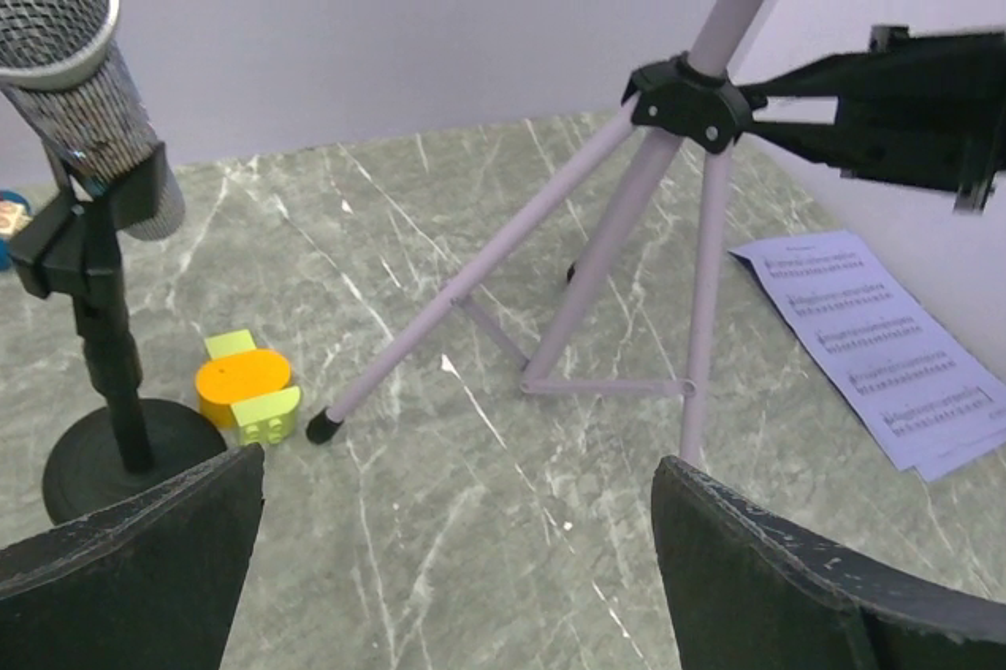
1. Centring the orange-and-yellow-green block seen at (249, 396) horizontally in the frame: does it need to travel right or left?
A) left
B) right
B
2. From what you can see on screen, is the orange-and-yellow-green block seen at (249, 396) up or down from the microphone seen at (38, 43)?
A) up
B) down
B
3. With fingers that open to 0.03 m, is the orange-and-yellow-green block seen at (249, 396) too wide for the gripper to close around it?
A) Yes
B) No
A
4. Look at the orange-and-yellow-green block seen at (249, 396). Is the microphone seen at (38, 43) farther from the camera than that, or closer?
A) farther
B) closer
B
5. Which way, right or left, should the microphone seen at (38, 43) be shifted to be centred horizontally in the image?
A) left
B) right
B
